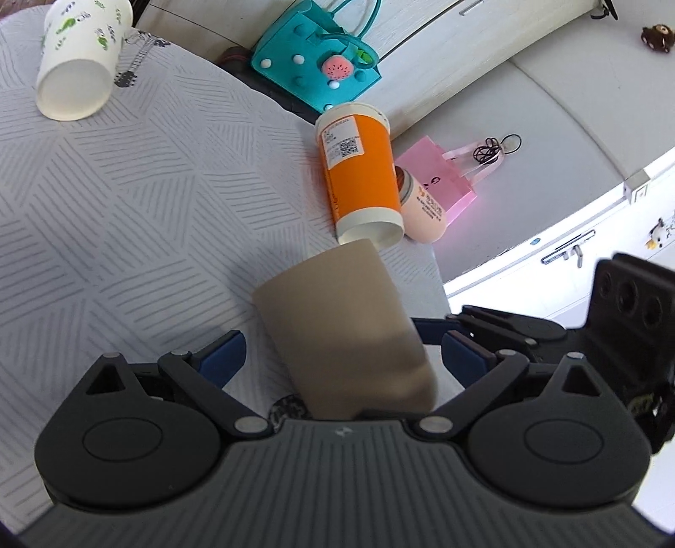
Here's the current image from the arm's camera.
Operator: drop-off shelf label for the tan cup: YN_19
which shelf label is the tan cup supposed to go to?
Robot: it should go to the shelf labelled YN_19.
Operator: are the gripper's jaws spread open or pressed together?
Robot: they're spread open, with a gap between the two fingers.
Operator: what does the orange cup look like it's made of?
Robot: it looks like it's made of paper or thin card.
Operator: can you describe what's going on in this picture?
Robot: a black gripper is reaching over a table covered in a light patterned cloth, with a tan cup right in front of it. a few other cups stand around, including an orange one and a white one with a green print. behind them are a teal bag, a pink bag and some white surfaces that look like cabinets.
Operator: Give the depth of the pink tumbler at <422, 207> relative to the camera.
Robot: 35.0 cm.
